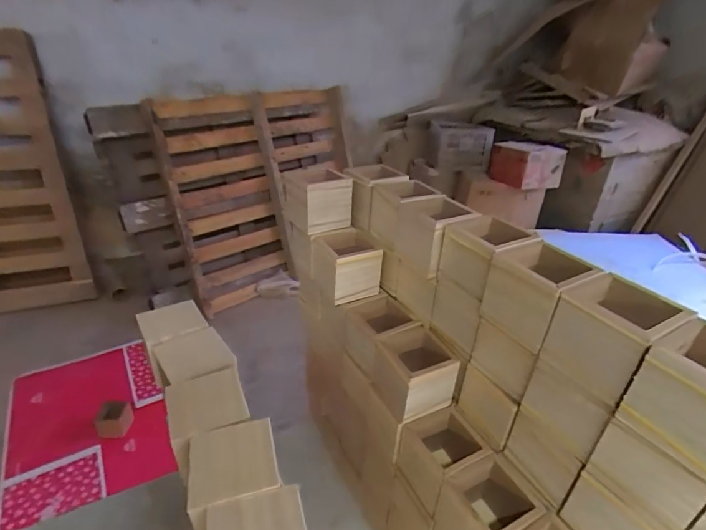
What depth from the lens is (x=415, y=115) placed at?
7.304 feet

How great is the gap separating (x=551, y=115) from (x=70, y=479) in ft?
9.027

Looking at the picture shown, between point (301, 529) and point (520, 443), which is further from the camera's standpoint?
point (520, 443)

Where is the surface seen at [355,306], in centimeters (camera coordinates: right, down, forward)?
(0.4, 7.2, 71.3)

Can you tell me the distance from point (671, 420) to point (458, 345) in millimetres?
276

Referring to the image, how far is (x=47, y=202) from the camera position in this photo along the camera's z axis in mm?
2071

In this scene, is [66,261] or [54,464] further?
[66,261]

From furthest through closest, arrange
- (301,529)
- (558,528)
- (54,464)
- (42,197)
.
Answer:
(42,197)
(54,464)
(558,528)
(301,529)

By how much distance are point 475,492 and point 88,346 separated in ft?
6.455

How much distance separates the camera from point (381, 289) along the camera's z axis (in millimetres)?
739

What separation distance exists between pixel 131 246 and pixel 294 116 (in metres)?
1.158

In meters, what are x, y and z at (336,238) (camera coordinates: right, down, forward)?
(-0.030, -0.048, 0.744)

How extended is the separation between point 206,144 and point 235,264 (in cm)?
69.4

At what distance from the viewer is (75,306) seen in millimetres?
2145

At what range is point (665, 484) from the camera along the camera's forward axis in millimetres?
384

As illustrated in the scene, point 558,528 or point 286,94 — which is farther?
point 286,94

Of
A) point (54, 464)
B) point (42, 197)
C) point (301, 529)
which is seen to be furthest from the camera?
point (42, 197)

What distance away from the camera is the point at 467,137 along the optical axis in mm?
2328

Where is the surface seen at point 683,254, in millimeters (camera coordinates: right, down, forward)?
(1731, -54, 2164)

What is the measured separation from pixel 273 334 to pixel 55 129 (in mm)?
1518

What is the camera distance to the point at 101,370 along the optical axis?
185.7 cm

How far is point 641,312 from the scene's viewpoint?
44.8 centimetres

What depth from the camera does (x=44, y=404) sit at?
1.698 meters
